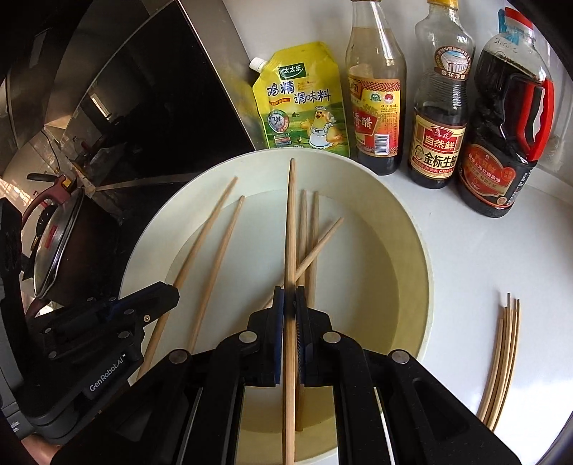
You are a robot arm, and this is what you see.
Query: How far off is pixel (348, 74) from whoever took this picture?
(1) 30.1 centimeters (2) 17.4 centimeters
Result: 2
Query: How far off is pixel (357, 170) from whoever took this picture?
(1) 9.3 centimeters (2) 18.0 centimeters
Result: 2
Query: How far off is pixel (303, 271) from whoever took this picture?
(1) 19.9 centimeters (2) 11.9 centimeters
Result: 1
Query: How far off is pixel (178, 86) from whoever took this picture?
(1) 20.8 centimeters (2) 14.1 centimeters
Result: 1
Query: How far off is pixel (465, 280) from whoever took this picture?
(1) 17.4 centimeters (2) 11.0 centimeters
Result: 1
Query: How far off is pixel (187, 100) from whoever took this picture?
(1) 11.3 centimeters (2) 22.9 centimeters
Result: 2
